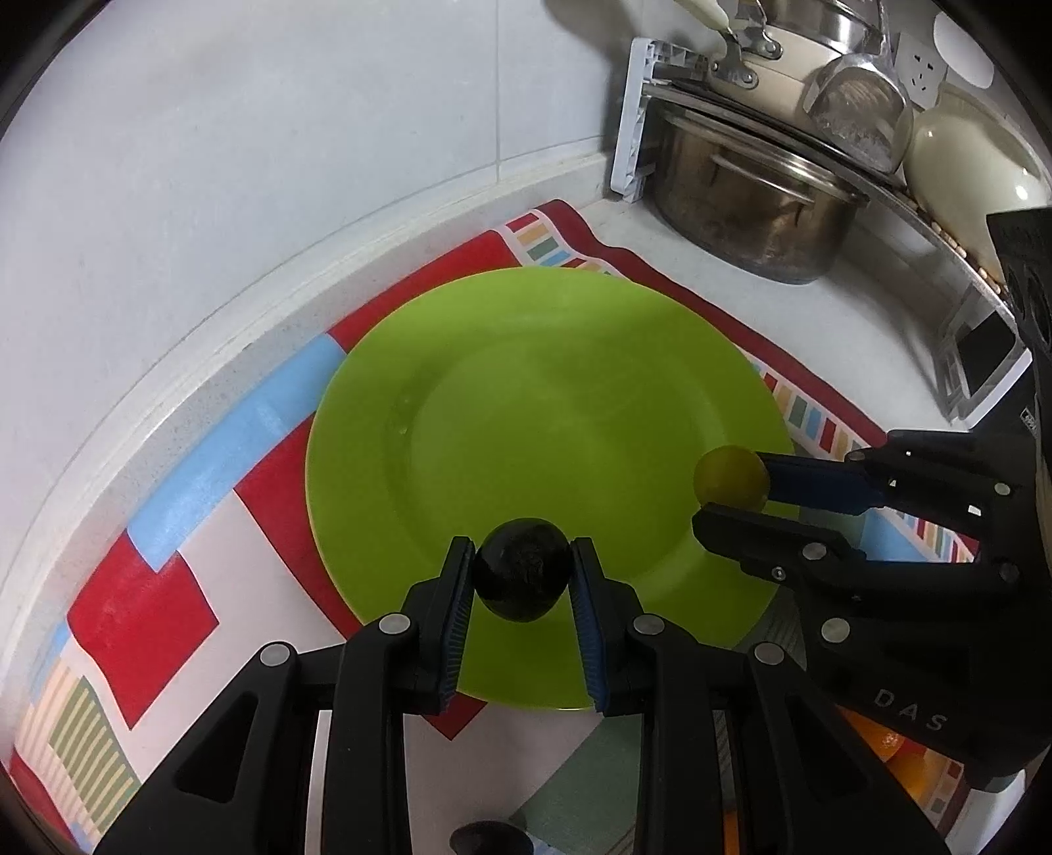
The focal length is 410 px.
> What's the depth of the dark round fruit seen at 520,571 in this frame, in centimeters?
~10.2 cm.
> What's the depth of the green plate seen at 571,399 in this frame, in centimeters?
~19.2 cm.
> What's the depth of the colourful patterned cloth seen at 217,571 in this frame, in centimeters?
~14.4 cm.
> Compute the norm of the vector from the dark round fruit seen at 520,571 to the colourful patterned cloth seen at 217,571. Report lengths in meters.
~0.152 m.
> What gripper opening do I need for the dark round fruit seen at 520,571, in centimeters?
~2.6 cm.
